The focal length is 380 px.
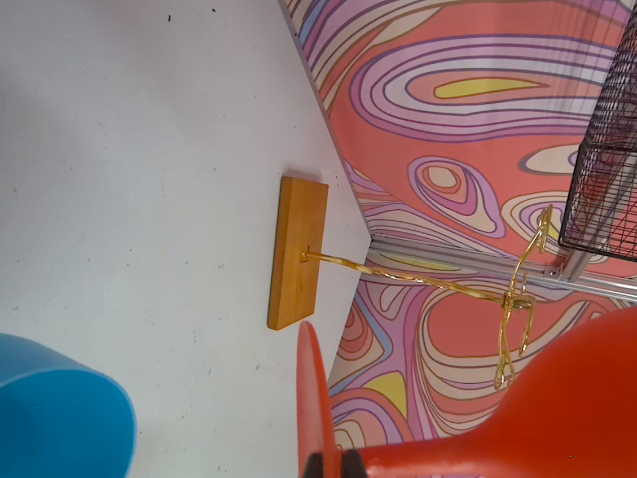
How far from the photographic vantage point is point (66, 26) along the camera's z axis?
0.910 feet

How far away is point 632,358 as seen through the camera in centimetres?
10.1

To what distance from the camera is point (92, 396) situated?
6.49 inches

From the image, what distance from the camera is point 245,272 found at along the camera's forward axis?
1.658 feet

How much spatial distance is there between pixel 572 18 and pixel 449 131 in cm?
21.8

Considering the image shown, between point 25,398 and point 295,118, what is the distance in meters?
0.46

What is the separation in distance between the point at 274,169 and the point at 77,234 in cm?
28.0

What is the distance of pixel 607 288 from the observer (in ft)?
2.58

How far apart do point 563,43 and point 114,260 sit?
0.54m

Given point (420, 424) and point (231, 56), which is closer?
point (231, 56)

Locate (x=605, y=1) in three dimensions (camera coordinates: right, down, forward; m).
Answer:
(0.308, -0.237, 0.416)

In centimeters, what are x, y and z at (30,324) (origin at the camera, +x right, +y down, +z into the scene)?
(-21.1, 5.9, 27.8)

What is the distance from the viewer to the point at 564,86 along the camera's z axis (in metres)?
0.51

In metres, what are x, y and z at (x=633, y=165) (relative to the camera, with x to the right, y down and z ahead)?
(0.425, -0.091, 0.510)

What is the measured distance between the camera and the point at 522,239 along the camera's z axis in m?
0.81

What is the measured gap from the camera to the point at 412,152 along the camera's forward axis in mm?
702

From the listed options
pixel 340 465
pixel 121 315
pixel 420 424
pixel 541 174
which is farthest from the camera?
pixel 420 424

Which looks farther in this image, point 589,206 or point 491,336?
point 491,336

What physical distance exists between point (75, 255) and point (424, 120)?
53.0 cm

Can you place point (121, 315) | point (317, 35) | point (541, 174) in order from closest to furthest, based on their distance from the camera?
point (121, 315)
point (317, 35)
point (541, 174)

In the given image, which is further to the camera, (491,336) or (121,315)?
(491,336)

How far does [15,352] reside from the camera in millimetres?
140

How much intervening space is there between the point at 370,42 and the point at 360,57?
27mm
